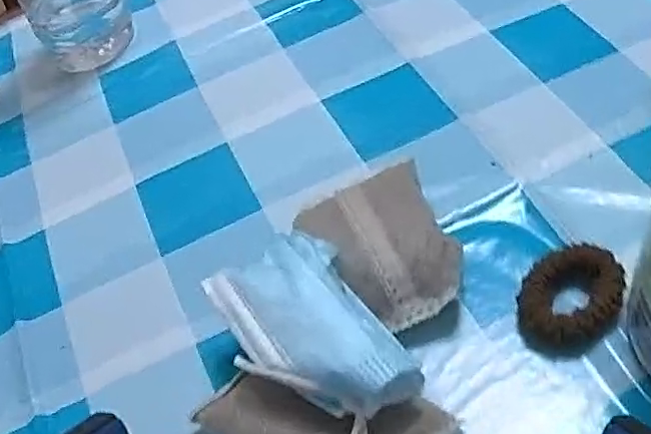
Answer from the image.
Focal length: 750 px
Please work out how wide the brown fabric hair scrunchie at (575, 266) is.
0.043 metres
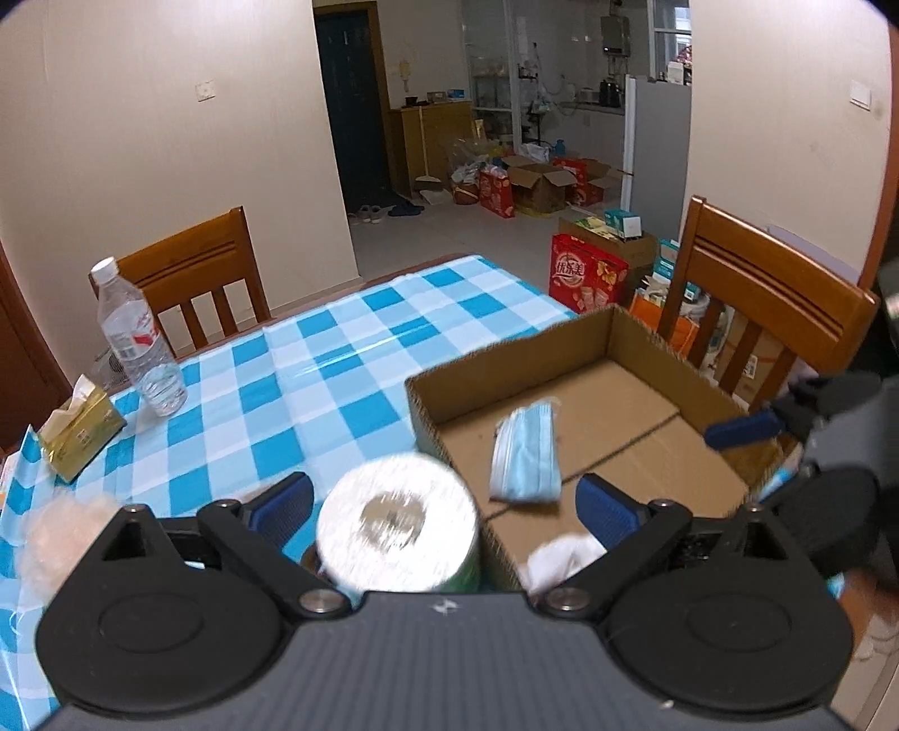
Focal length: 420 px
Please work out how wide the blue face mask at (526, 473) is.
0.051 metres
